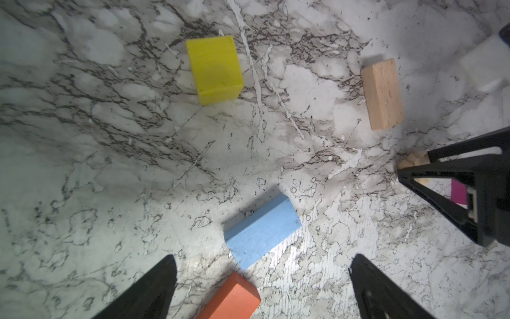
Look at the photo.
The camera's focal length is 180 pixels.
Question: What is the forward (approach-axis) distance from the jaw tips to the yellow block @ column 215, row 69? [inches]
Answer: 2.5in

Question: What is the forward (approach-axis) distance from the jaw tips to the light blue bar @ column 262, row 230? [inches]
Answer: 1.8in

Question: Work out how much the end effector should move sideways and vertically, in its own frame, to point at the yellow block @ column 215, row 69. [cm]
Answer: left by 2.7cm, then up by 8.7cm

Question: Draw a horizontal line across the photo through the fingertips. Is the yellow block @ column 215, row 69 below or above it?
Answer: above

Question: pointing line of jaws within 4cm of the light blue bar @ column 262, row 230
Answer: yes

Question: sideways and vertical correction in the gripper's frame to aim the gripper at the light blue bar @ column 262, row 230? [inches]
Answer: right by 0.1in, then down by 0.9in

